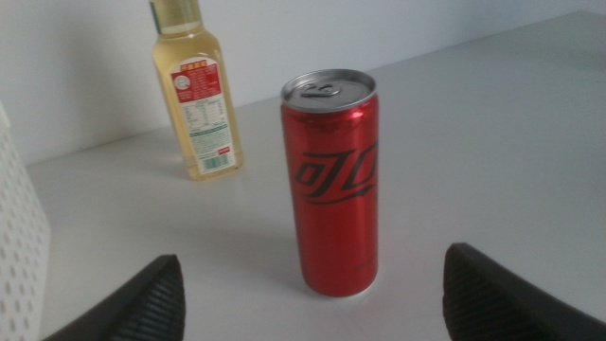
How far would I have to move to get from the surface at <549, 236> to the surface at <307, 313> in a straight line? approximately 19.1 centimetres
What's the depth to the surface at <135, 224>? approximately 40.1 centimetres
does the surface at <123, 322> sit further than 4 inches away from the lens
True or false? false
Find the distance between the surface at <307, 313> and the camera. approximately 29.6 centimetres
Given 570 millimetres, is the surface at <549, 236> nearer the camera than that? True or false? true
